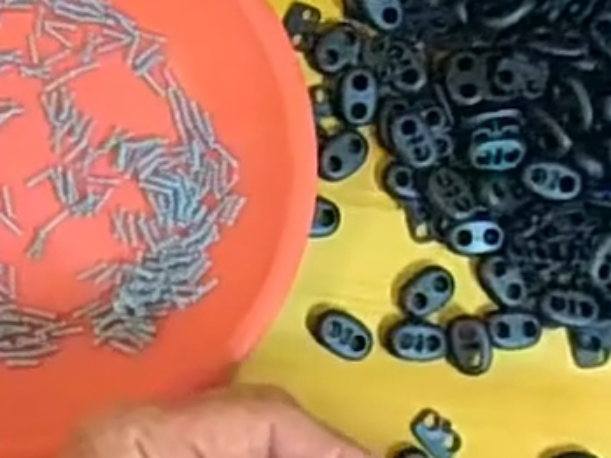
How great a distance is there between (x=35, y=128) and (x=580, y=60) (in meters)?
0.196

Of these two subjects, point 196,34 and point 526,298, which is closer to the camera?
point 196,34

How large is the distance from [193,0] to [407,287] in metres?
0.130

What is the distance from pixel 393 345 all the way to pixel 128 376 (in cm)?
9.8

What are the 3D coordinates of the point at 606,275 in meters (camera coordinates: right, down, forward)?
(0.104, 0.016, 0.385)

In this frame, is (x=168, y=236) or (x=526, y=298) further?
(x=526, y=298)

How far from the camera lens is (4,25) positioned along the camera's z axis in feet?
1.135

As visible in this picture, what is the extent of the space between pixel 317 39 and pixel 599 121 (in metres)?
0.104

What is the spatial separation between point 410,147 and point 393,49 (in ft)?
0.123

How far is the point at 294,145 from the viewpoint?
0.349m

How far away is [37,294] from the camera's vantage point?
0.345 m

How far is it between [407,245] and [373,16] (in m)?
0.084

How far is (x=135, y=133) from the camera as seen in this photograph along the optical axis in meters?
0.357

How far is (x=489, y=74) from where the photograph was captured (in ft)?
1.263

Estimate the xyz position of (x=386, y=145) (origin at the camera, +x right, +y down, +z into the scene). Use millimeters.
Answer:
(28, -30, 384)

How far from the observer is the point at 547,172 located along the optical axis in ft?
1.252

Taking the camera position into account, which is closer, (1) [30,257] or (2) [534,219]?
(1) [30,257]

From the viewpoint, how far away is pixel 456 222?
0.380 meters

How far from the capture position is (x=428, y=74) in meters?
0.383

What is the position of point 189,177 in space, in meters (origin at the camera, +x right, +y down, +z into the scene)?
(-0.041, -0.018, 0.361)

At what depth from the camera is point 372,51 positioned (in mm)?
382
